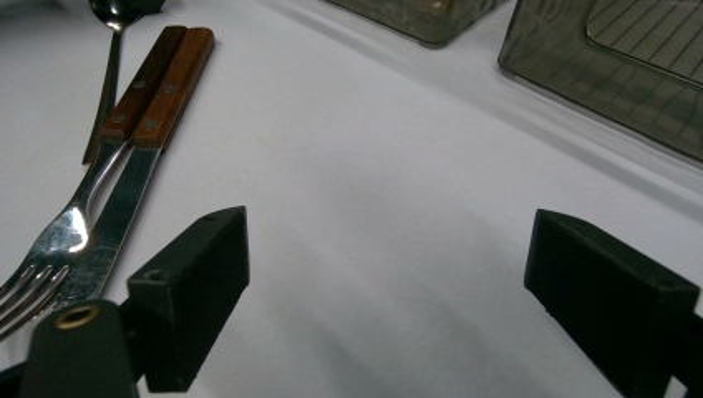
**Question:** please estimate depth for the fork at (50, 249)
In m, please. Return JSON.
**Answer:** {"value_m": 0.141}

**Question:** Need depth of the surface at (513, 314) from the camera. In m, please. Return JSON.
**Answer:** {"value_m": 0.121}

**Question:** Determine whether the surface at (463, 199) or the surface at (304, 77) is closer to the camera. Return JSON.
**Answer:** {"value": "surface at (463, 199)"}

